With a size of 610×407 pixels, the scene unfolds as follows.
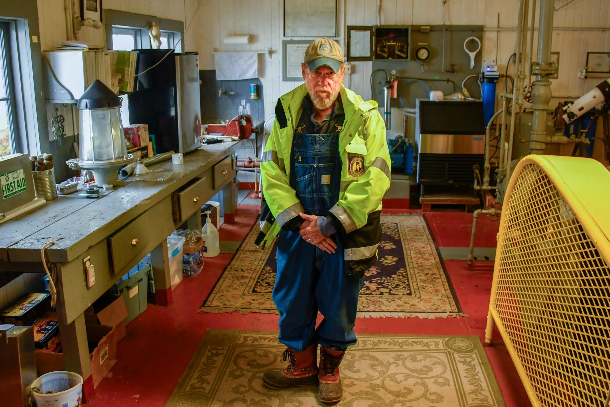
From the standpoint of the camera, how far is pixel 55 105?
11.3 feet

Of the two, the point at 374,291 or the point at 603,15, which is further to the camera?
the point at 603,15

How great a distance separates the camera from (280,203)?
244cm

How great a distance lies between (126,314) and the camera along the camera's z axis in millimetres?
3158

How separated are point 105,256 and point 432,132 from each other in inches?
157

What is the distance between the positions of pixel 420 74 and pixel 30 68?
169 inches

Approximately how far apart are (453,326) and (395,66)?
148 inches

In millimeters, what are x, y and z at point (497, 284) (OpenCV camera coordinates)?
(1054, 440, 3004)

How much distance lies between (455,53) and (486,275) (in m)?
3.06

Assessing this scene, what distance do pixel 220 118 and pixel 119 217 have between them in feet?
13.1

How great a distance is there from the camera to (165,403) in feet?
8.59

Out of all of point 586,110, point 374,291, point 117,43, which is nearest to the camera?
point 374,291

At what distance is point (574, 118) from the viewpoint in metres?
5.59

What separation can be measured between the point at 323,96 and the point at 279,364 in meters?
1.44

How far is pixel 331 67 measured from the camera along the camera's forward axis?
238cm

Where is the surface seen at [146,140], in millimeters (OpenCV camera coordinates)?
(-1197, -474, 4152)

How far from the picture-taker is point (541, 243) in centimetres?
233

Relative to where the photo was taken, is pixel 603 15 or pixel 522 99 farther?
pixel 603 15

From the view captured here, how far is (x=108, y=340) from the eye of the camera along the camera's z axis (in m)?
2.85

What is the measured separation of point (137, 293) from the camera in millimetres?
3416

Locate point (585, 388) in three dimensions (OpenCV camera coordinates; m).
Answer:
(0.96, 0.63, 1.88)

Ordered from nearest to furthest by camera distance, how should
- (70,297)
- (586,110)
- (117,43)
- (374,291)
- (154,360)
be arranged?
(70,297)
(154,360)
(374,291)
(117,43)
(586,110)

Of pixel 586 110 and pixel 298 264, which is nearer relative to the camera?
pixel 298 264
